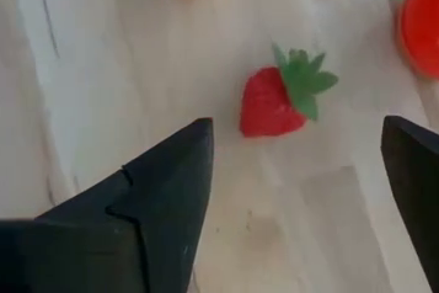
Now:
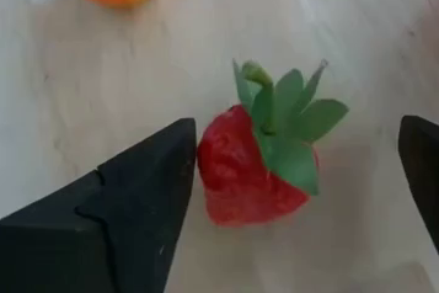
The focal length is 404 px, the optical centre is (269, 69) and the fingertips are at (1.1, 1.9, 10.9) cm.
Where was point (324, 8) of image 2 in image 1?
[319, 12]
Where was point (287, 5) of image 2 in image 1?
[296, 6]
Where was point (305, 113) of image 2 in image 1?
[314, 78]
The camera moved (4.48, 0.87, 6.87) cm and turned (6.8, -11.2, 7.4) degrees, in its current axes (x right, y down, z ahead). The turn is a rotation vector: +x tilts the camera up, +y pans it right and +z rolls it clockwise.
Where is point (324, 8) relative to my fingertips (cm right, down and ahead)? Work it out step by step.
In image 1: (319, 12)
Lens distortion: small
Corrected for the turn = (319, 12) rotated by (-6.8, 11.2, -7.4) degrees = (396, 48)
Parallax in x = 396 − 324 = 72 px
Pixels from centre = 396 − 269 = 127 px
Depth = (focal length × move right − pixels from centre × move ahead) / parallax = (404 × 4.48 − 127 × 6.87) / 72 = (1809.92 − 872.49) / 72 = 937.43 / 72 = 13.0 cm
Right of the camera = (x − centre x) × depth / focal length = (324 − 269) × 13.0 / 404 = 1.8 cm
Down from the camera = (y − centre y) × depth / focal length = (8 − 69) × 13.0 / 404 = -2.0 cm
From the fingertips = (right, down, depth) − fingertips = (1.8, -2.0, 13.0) − (1.1, 1.9, 10.9) = (0.7, -3.9, 2.1) cm
If I closed now, would that point be between the fingertips? no
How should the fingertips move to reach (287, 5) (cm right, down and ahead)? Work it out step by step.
In image 1: (296, 6)
Lens distortion: small
Corrected for the turn = (296, 6) rotated by (-6.8, 11.2, -7.4) degrees = (371, 45)
Parallax in x = 371 − 287 = 84 px
Pixels from centre = 371 − 269 = 102 px
Depth = (focal length × move right − pixels from centre × move ahead) / parallax = (404 × 4.48 − 102 × 6.87) / 84 = (1809.92 − 700.74) / 84 = 1109.18 / 84 = 13.2 cm
Right of the camera = (x − centre x) × depth / focal length = (287 − 269) × 13.2 / 404 = 0.6 cm
Down from the camera = (y − centre y) × depth / focal length = (5 − 69) × 13.2 / 404 = -2.1 cm
From the fingertips = (right, down, depth) − fingertips = (0.6, -2.1, 13.2) − (1.1, 1.9, 10.9) = (-0.5, -4.0, 2.3) cm
If I closed now, would that point be between the fingertips? no
